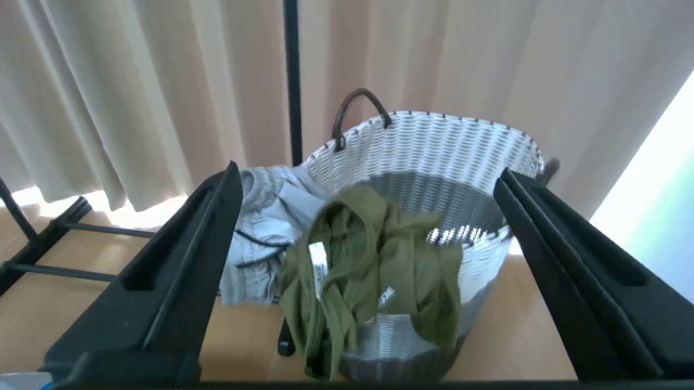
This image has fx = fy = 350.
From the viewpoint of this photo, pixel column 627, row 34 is 67 cm away.
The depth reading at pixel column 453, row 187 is 80 cm.
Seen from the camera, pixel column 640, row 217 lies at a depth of 84 cm.
